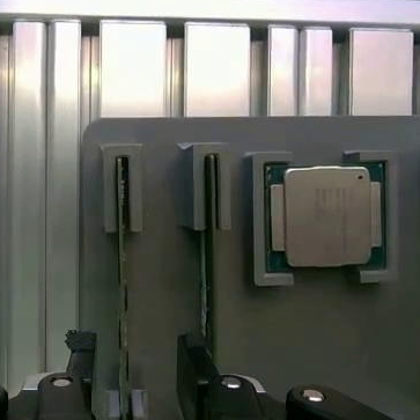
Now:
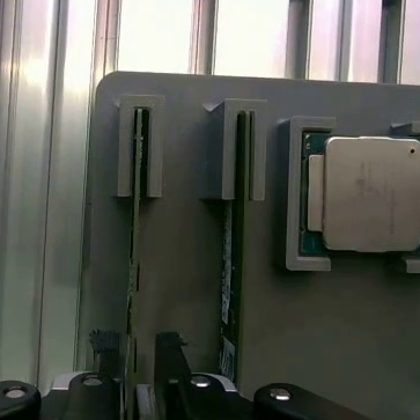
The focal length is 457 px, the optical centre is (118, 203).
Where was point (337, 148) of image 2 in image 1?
[294, 178]
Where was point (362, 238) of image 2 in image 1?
[320, 255]
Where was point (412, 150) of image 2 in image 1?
[360, 177]
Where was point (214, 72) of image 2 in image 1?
[186, 109]
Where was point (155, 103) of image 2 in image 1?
[133, 152]
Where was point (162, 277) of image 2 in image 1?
[149, 296]
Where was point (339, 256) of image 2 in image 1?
[301, 271]
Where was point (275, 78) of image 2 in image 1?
[239, 116]
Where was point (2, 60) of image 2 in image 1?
[0, 108]
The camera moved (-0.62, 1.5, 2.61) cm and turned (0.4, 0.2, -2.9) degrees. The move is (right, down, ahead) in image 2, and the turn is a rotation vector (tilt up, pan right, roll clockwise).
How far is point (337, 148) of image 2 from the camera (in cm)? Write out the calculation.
In image 1: (294, 178)
Lens distortion: small
With the camera's turn undone = (294, 178) rotated by (-0.4, -0.2, 2.9) degrees = (293, 190)
Disparity in x = 293 - 337 = -44 px
Pixels from centre = 293 - 118 = 175 px
Depth = (focal length * move right - pixels from centre * move ahead) / disparity = (457 * (-0.62) - 175 * 2.61) / (-44) = (-283.34 - 456.75) / (-44) = -740.09 / (-44) = 16.8 cm
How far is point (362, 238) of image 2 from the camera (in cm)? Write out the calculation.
In image 1: (320, 255)
Lens distortion: small
With the camera's turn undone = (320, 255) rotated by (-0.4, -0.2, 2.9) degrees = (315, 268)
Disparity in x = 315 - 362 = -47 px
Pixels from centre = 315 - 118 = 197 px
Depth = (focal length * move right - pixels from centre * move ahead) / disparity = (457 * (-0.62) - 197 * 2.61) / (-47) = (-283.34 - 514.17) / (-47) = -797.51 / (-47) = 17.0 cm
